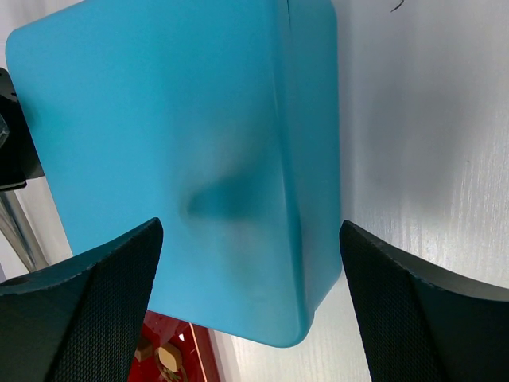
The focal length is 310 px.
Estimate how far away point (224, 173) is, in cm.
13.9
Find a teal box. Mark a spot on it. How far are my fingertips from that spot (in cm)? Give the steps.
Where the fingertips would meet: pixel (249, 228), depth: about 14.9 cm
Teal box: pixel (186, 113), depth: about 14.0 cm
Forward = object depth - fingertip depth = 14.0 - 14.9 = -0.9 cm
Right of the fingertips: about -2.8 cm
Down from the fingertips: about -5.3 cm
Distance = sqrt(forward^2 + right^2 + down^2) = sqrt((-0.9)^2 + (-2.8)^2 + (-5.3)^2) = 6.1 cm
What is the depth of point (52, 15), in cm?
16.0
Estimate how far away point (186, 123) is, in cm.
14.2
